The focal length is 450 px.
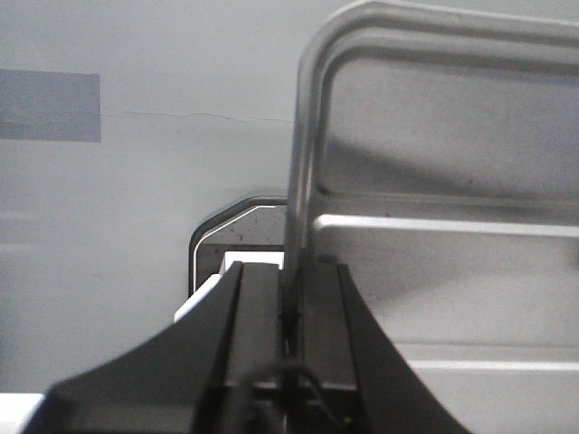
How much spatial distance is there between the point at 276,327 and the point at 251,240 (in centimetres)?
84.8

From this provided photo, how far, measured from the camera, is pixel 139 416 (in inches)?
2.48

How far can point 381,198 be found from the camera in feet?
0.53

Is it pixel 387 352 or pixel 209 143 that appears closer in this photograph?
pixel 387 352

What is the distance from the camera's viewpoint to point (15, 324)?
1032mm

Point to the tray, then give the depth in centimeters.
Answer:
[434,272], 17.5 centimeters

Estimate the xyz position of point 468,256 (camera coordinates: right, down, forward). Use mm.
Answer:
(74, 23, 175)

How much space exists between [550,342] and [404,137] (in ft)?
0.39

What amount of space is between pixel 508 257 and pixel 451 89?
0.07 metres

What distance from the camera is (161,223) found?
973mm

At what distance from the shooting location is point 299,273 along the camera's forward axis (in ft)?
0.39

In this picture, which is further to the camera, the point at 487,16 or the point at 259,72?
the point at 259,72

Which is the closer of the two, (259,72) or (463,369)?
(463,369)

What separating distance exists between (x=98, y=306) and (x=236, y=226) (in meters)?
0.37

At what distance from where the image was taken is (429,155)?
0.16 m

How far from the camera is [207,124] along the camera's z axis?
0.94m

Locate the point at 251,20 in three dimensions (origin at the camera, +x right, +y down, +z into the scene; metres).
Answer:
(-0.059, -0.377, 0.954)

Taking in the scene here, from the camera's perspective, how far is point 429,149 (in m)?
0.16
